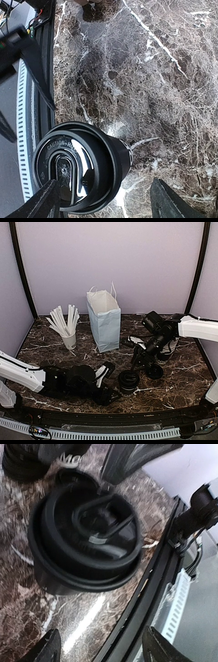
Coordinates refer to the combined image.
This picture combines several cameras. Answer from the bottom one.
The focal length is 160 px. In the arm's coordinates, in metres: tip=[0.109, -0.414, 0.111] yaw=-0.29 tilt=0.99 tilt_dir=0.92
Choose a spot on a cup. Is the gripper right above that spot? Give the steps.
Cup: at (86, 539)
Spot straight below the gripper: (63, 632)
Offset right in the image ≈ -0.021 m, after correcting for the viewing angle (in raw pixels, the point is right of the landing spot)
Offset up in the image ≈ 0.054 m
Image right, in the arm's axes = (cos(yaw), sin(yaw)) = (cos(-0.29), sin(-0.29)) = (0.958, -0.286)
Image up, in the arm's axes = (-sin(yaw), cos(yaw)) = (0.286, 0.958)
Move = offset right × image right + offset up × image up = -0.021 × (0.958, -0.286) + 0.054 × (0.286, 0.958) = (-0.005, 0.058) m
New position = tip + move = (0.109, -0.414) + (-0.005, 0.058) = (0.104, -0.356) m
Length of the move = √((-0.005)² + 0.058²) = 0.058 m
Lined up (within 0.02 m)? 0.058 ≥ 0.02, so no
